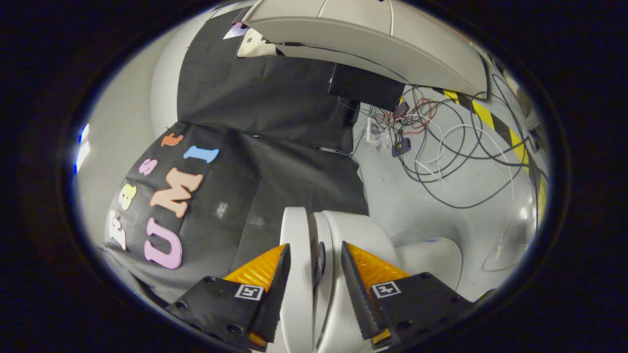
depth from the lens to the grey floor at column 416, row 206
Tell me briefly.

50.8 cm or so.

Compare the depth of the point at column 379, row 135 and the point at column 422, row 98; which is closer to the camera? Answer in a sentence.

That would be the point at column 422, row 98.

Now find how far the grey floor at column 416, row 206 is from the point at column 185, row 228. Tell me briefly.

Roughly 110.4 cm.

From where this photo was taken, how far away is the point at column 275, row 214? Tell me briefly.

84.5 cm.

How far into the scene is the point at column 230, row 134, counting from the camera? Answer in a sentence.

Its depth is about 124.1 cm.

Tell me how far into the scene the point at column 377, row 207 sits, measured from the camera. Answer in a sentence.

That's 82.4 cm.

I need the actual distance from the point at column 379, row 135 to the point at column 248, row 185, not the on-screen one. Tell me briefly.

Best guess: 85.8 cm.

